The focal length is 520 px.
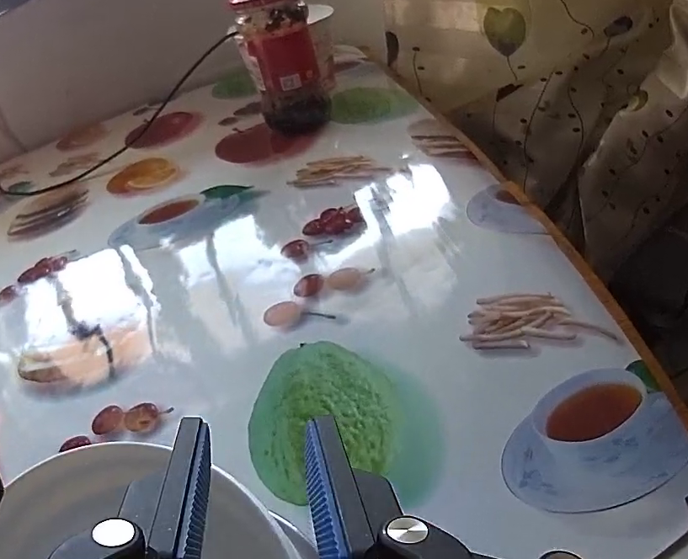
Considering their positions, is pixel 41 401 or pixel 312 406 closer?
pixel 312 406

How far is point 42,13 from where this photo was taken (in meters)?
0.516

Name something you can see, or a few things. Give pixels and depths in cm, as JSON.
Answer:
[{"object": "table", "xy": [13, 294], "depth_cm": 35.8}]

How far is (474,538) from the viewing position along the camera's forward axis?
0.184 m

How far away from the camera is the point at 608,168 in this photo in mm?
474

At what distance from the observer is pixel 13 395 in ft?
0.904

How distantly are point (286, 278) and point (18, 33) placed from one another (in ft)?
1.760

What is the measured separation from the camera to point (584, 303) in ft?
0.859

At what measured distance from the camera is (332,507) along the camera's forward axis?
8.9 cm

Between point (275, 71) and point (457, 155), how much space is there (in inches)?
6.86

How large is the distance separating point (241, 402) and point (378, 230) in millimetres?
147

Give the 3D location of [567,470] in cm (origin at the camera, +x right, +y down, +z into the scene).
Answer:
(9.9, 7.9, 19.8)

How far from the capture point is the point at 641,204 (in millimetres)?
476

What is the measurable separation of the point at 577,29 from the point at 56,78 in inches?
24.96

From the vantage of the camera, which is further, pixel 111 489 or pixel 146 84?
pixel 146 84

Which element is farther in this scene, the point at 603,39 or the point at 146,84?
the point at 146,84

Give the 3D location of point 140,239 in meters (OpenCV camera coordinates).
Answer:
(-0.158, -0.032, 0.380)

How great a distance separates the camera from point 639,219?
486 millimetres
